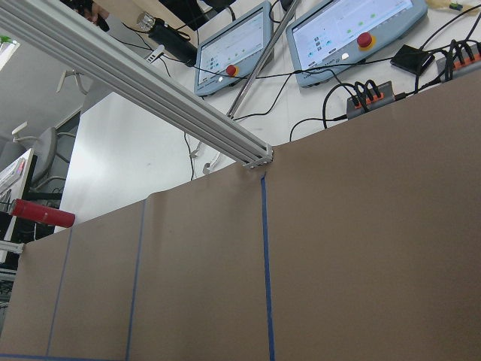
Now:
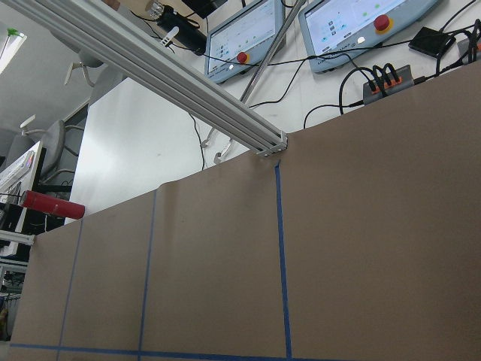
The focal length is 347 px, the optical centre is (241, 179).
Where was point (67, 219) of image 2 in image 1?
[56, 227]
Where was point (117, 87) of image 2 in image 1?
[109, 96]
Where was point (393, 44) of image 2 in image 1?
[376, 61]
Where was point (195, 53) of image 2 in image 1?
[185, 64]
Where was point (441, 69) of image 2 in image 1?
[420, 86]
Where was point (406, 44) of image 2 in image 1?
[388, 61]
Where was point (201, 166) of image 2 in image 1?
[190, 176]
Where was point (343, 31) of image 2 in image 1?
[328, 47]
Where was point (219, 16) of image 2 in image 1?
[209, 29]
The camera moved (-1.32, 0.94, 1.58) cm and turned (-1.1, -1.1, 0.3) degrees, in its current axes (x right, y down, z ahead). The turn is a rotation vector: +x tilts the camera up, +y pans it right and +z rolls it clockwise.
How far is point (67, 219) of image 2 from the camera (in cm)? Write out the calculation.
Same point in image 1: (56, 227)
Lens distortion: small
Without the rotation = (56, 227) rotated by (1.1, 1.1, -0.3) degrees = (65, 221)
Parallax in x = 65 - 67 = -2 px, too small to triangulate
Estimated depth ≈ 147.3 cm
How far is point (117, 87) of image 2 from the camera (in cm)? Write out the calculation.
Same point in image 1: (109, 96)
Lens distortion: small
Without the rotation = (109, 96) rotated by (1.1, 1.1, -0.3) degrees = (116, 90)
Parallax in y = 90 - 87 = 3 px, too small to triangulate
Estimated depth ≈ 159.6 cm
